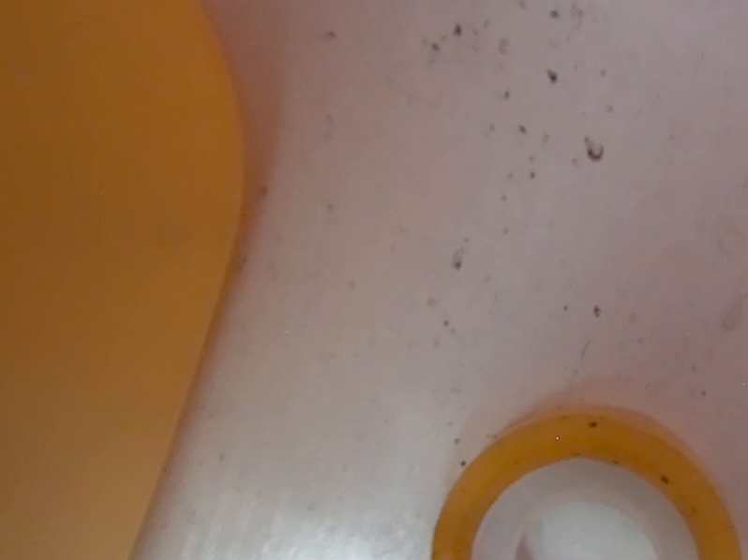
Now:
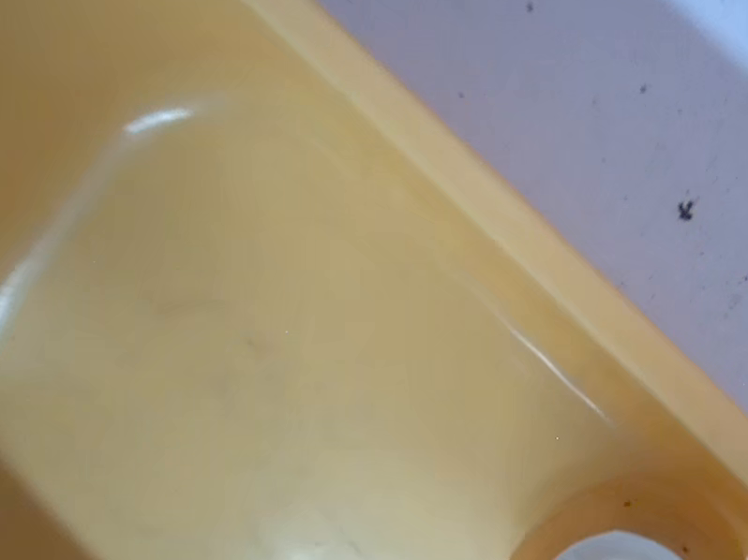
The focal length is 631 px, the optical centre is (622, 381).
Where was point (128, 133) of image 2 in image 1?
out of view
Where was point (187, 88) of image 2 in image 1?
out of view
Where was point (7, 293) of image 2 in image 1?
out of view
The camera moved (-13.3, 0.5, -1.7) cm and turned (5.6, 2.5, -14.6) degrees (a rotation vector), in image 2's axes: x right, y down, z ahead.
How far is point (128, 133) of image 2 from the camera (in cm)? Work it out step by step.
Match in image 1: out of view, so can't triangulate
Depth ≈ 13.2 cm
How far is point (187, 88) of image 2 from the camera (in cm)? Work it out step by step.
Match in image 1: out of view, so can't triangulate
Depth ≈ 13.1 cm
